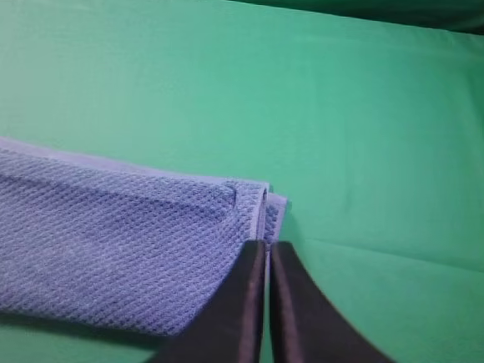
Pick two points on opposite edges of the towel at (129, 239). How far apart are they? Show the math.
True span ~ 18.2 cm
Endpoints: (115, 327), (142, 167)
Span in the image = sqrt((142 - 115)**2 + (327 - 167)**2) = 162 px
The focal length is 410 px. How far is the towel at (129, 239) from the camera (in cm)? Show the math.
Depth = focal length * true span / span in the image = 410 * 18.2 / 162 = 46.1 cm
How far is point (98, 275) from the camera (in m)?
0.443
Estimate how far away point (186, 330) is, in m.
0.075
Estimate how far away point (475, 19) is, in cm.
63.6
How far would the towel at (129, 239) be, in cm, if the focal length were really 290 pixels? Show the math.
Depth = focal length * true span / span in the image = 290 * 18.2 / 162 = 32.6 cm
